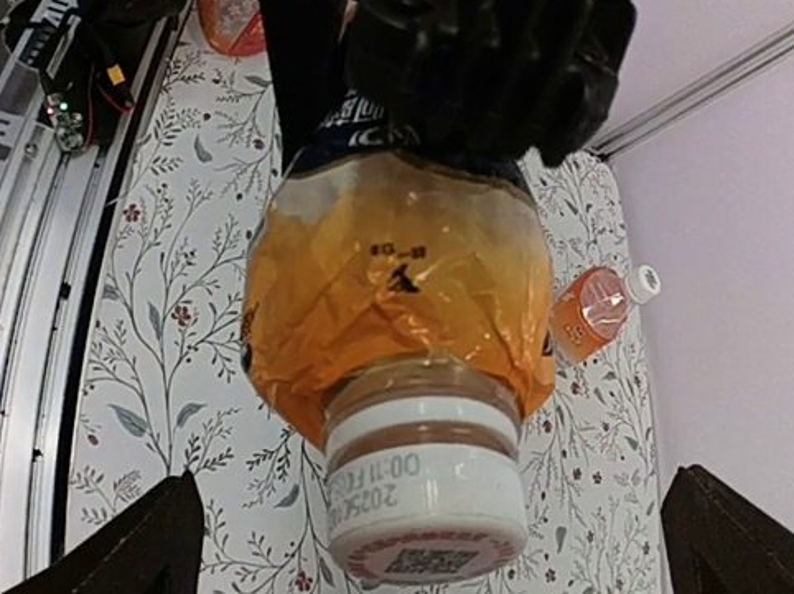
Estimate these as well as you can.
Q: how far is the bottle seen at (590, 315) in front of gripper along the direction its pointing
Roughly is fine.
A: Estimated 333 mm.
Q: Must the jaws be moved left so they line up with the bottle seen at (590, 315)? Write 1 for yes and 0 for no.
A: 0
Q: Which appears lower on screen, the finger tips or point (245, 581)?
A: In the picture, point (245, 581) appears lower than the finger tips.
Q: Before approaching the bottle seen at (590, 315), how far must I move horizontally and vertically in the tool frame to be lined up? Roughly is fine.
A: It's 145 mm right and 189 mm down in the gripper's frame.
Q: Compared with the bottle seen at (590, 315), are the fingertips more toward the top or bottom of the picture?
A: The fingertips are closer to the bottom edge than the bottle seen at (590, 315).
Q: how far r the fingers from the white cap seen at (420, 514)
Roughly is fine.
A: approx 34 mm
